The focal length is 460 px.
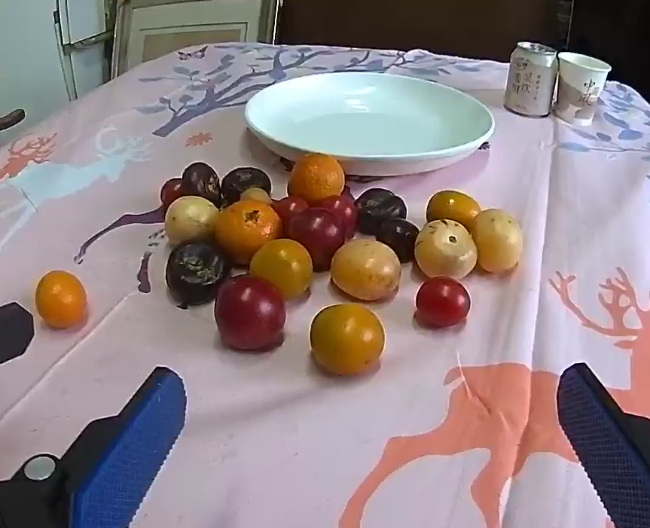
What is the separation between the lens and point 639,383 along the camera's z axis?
21.7 cm

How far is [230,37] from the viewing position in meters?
1.320

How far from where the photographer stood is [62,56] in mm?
1302

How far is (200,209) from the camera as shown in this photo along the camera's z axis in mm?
314

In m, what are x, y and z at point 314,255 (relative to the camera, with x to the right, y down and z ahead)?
(-0.007, -0.005, 0.296)

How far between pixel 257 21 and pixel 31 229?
3.847ft

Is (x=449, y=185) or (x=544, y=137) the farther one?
(x=544, y=137)

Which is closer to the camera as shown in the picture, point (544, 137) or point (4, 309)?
point (4, 309)

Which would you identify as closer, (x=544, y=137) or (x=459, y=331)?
(x=459, y=331)

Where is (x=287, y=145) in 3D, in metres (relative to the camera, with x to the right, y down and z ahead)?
(-0.032, -0.098, 0.379)

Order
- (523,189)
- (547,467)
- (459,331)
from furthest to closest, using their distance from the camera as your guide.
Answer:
(523,189) → (459,331) → (547,467)

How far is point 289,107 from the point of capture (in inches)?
20.03

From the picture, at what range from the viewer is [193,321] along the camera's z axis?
0.274 metres

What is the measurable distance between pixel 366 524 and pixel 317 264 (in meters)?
0.170

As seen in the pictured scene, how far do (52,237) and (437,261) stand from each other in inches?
12.07

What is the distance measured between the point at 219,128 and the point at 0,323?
0.413 metres

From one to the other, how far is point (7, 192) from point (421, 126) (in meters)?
0.449

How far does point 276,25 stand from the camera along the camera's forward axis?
1.283 metres

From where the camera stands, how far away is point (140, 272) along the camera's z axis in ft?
1.026

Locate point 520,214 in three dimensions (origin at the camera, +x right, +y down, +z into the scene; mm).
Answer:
(160, -40, 355)

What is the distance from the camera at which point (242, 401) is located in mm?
229

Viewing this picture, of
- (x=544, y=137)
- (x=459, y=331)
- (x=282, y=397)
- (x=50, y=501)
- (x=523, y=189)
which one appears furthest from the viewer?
(x=544, y=137)

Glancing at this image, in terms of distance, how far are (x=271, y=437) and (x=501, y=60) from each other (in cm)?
127.9
